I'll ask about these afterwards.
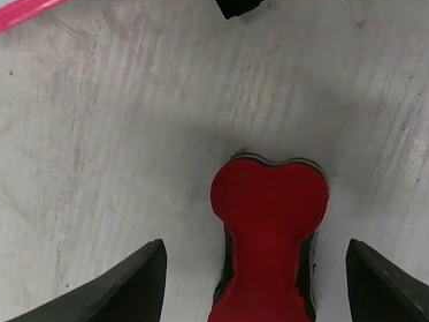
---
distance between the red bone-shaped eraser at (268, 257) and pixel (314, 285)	31 millimeters
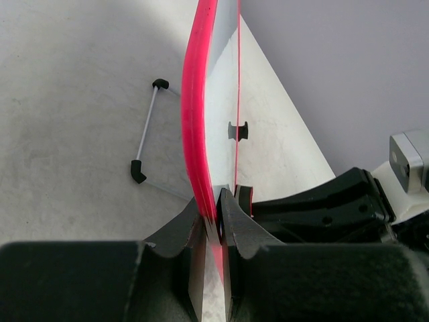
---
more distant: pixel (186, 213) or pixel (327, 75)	pixel (327, 75)
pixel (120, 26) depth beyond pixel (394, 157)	121 millimeters
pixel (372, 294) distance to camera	31 millimeters
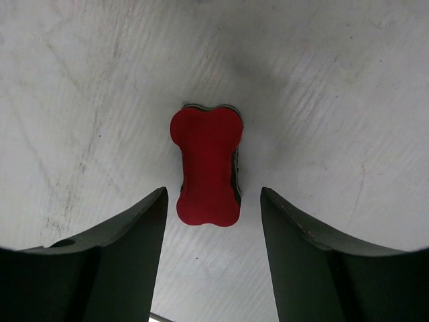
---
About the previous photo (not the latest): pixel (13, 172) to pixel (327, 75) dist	715 millimeters
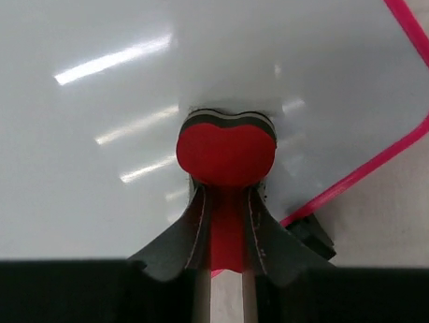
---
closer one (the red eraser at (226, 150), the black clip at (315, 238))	the red eraser
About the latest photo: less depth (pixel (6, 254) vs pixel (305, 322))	pixel (305, 322)
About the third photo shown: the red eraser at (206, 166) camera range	145 millimeters
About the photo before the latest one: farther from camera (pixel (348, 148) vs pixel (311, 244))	pixel (348, 148)
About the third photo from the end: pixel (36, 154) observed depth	222 millimeters
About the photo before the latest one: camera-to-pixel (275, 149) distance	158 millimeters
